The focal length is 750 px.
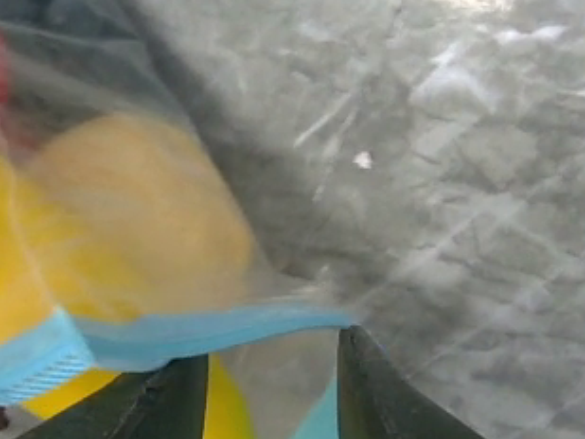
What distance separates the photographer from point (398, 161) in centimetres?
23.3

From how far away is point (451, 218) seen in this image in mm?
231

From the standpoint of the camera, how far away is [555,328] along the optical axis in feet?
0.738

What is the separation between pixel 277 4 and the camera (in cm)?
23.9

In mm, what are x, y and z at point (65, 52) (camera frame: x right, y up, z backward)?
(-63, 47, -209)

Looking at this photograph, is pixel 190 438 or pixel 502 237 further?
pixel 502 237

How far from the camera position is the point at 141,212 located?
0.173 meters

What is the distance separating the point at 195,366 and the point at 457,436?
0.064 metres

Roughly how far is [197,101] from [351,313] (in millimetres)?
88

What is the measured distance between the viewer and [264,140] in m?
0.247

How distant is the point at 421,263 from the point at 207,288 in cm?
8.9

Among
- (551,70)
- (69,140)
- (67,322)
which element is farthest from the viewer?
(551,70)

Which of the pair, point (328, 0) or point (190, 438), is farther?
point (328, 0)

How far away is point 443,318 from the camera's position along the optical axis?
9.30 inches

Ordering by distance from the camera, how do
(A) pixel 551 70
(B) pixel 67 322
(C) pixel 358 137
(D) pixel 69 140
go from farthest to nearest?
(C) pixel 358 137
(A) pixel 551 70
(D) pixel 69 140
(B) pixel 67 322

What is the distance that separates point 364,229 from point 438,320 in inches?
1.47

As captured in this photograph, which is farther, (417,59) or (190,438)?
(417,59)

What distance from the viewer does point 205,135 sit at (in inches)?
9.99

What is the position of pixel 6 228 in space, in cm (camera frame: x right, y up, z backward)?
(-5.3, -0.2, -13.8)

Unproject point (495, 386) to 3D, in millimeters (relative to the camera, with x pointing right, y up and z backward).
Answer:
(64, -53, -234)

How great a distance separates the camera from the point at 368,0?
0.752ft

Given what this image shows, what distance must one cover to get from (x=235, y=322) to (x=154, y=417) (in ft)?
0.156
